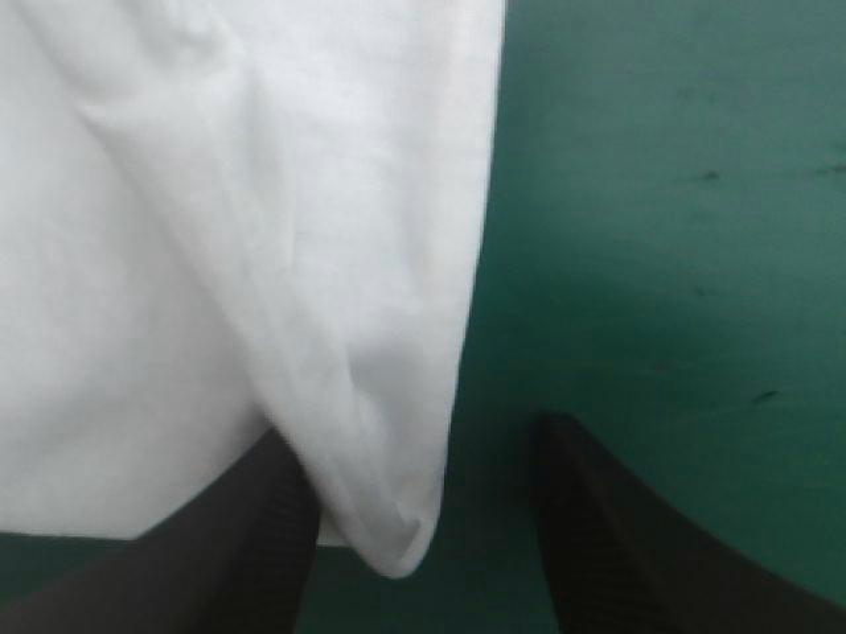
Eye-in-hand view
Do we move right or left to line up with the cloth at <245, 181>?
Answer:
left
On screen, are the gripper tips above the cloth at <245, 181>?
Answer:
no
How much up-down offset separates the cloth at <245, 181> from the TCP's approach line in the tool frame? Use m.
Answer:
up 0.055
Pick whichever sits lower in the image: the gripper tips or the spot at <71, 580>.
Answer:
the spot at <71, 580>
